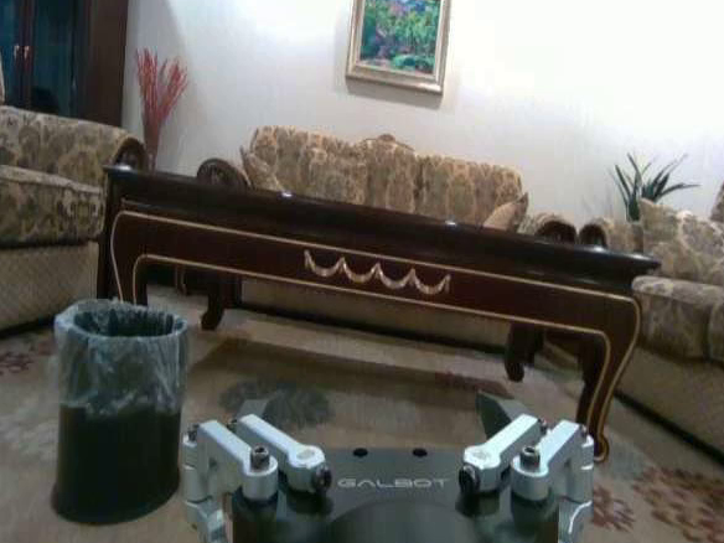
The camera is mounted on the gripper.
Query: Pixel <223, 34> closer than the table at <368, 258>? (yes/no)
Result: No
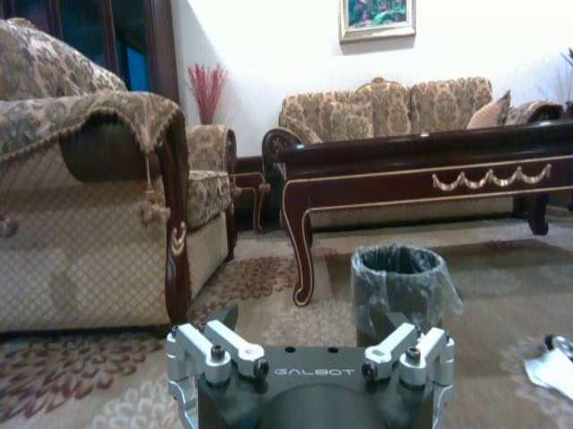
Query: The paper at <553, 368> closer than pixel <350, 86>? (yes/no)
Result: Yes
